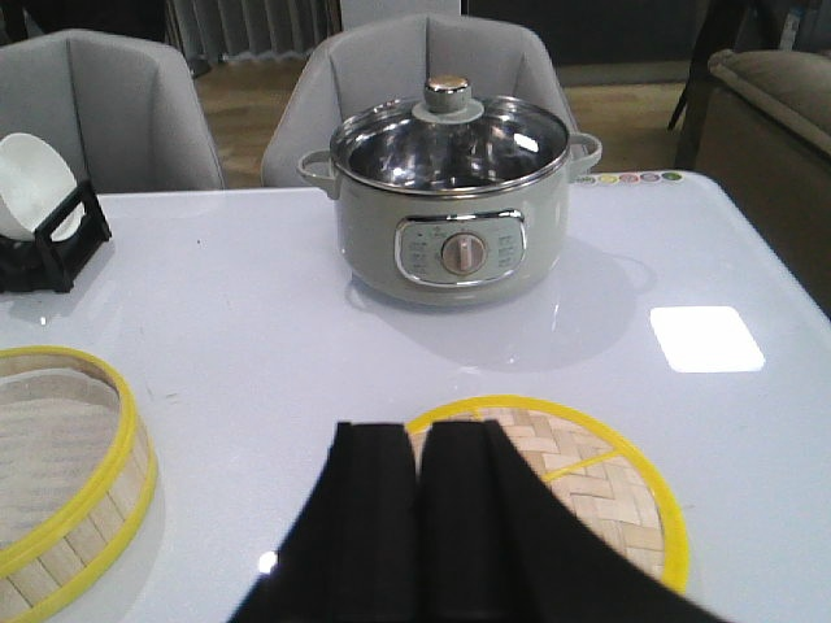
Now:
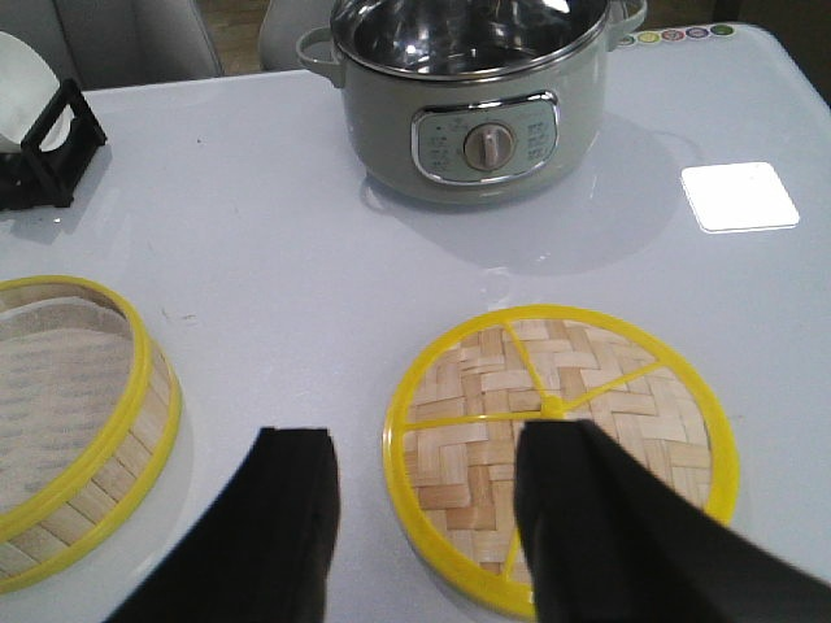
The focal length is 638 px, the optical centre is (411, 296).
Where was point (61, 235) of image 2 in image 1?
[57, 317]
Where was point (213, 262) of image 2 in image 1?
[201, 348]
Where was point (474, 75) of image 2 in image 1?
[452, 192]
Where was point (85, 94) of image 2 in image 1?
[97, 195]
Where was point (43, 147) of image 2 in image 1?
[53, 237]
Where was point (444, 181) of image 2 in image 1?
[423, 282]
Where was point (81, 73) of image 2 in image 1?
[92, 178]
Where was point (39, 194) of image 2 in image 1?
[42, 278]
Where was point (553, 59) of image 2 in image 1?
[521, 183]
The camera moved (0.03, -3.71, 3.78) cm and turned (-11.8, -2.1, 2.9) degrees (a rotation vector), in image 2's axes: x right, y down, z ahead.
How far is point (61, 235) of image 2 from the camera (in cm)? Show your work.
Match in image 1: (57, 317)
Lens distortion: small
Corrected for the turn = (57, 317) rotated by (11.8, 2.1, -2.9) degrees = (81, 203)
Disparity in y = 203 − 235 = -32 px
Pixels from centre = 203 − 296 = -93 px
Depth = (focal length × move down − pixels from centre × move ahead) ÷ disparity = (638 × (-3.71) − (-93) × 3.78) ÷ (-32) = (-2366.98 − (-351.54)) ÷ (-32) = -2015.44 ÷ (-32) = 63.0 cm
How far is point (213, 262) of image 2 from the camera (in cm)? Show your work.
Match in image 1: (201, 348)
Lens distortion: small
Corrected for the turn = (201, 348) rotated by (11.8, 2.1, -2.9) degrees = (226, 226)
Disparity in y = 226 − 262 = -36 px
Pixels from centre = 226 − 296 = -70 px
Depth = (focal length × move down − pixels from centre × move ahead) ÷ disparity = (638 × (-3.71) − (-70) × 3.78) ÷ (-36) = (-2366.98 − (-264.6)) ÷ (-36) = -2102.38 ÷ (-36) = 58.4 cm
